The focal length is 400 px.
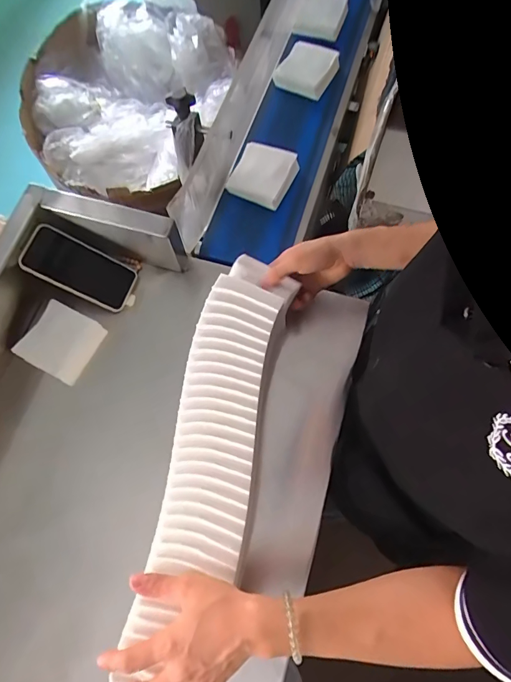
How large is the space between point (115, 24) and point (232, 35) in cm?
48.0

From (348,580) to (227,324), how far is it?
1.112 ft

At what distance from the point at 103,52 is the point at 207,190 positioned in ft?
2.164

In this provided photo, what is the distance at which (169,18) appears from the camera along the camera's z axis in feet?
3.202

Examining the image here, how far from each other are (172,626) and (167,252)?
45.2cm

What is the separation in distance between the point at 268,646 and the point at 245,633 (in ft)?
0.075

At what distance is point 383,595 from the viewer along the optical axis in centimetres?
37.6

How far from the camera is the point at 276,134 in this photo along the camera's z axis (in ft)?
2.304

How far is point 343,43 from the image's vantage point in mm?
745

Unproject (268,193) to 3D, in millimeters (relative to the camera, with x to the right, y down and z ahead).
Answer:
(21, -235, 644)

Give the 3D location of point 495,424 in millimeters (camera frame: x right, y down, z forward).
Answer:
(145, 51, 244)

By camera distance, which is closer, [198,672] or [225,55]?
[198,672]

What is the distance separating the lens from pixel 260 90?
2.383 feet

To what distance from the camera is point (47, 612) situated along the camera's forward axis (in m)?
0.484

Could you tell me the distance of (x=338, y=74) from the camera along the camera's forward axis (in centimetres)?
73.9

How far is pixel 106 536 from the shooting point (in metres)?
0.529

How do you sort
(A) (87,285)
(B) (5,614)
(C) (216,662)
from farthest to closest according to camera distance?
(A) (87,285)
(B) (5,614)
(C) (216,662)

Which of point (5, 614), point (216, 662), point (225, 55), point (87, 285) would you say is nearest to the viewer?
point (216, 662)

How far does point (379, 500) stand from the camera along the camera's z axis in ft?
1.620

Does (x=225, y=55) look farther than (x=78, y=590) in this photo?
Yes

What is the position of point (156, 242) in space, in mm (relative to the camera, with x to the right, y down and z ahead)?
(-139, -139, 570)

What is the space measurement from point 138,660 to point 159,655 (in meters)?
0.023

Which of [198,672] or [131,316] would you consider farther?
[131,316]
